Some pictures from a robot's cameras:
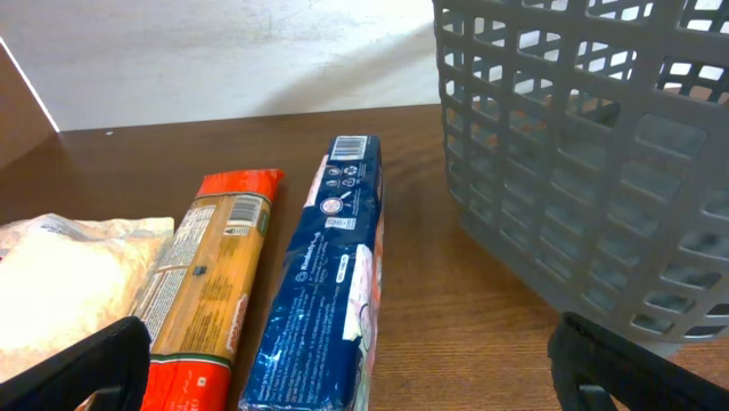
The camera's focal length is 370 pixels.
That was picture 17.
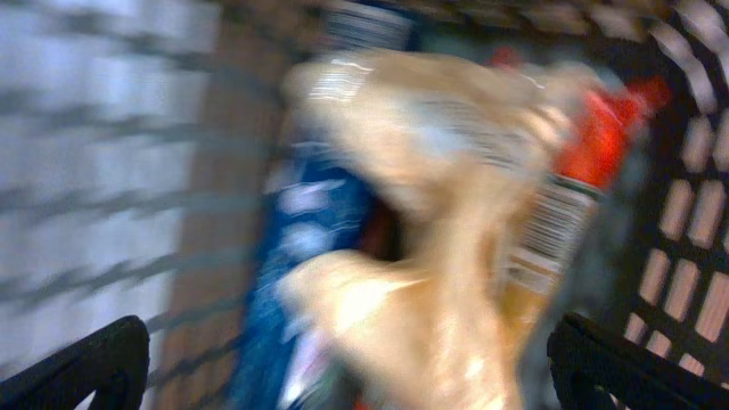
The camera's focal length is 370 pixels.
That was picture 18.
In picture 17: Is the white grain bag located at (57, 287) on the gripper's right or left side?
Left.
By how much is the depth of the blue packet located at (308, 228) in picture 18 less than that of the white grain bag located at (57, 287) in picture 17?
7.3 centimeters.
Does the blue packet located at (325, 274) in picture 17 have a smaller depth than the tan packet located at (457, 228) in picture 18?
Nope.
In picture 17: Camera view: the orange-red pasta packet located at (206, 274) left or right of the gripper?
Left.
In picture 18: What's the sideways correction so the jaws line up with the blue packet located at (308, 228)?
Left: 3.1 centimeters.
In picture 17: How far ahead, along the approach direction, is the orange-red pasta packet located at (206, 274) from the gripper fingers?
17.4 centimeters.
